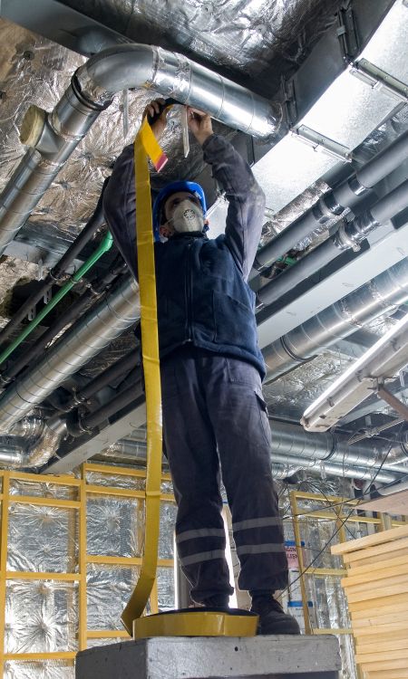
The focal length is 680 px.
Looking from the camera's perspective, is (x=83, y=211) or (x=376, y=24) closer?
(x=376, y=24)

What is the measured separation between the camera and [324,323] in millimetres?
3504

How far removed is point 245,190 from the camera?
2096 millimetres

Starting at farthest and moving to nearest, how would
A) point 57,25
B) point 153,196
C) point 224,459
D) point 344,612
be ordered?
1. point 344,612
2. point 153,196
3. point 57,25
4. point 224,459

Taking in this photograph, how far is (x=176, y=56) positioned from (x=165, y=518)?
3.89 meters

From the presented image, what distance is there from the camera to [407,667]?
3.98 metres

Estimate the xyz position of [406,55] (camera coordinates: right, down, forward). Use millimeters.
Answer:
(615, -863, 2064)

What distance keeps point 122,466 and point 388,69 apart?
4028 mm

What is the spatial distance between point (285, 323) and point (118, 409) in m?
1.18

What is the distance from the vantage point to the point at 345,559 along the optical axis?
461 centimetres

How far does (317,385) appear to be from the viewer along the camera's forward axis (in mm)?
5023

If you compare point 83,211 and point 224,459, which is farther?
point 83,211

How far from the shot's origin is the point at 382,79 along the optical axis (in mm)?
2127

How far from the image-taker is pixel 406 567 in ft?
13.5

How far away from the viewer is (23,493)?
485 centimetres

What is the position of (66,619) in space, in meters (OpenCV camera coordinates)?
(-0.93, 1.90, 4.61)

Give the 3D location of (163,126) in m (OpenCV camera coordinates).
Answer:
(-0.13, -0.66, 2.11)

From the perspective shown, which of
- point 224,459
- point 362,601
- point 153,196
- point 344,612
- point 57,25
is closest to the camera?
point 224,459

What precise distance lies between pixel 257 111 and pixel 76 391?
2.40m

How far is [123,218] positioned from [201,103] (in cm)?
47

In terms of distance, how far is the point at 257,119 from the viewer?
2348mm

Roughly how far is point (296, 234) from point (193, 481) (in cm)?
143

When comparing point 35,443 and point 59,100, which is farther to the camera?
point 35,443
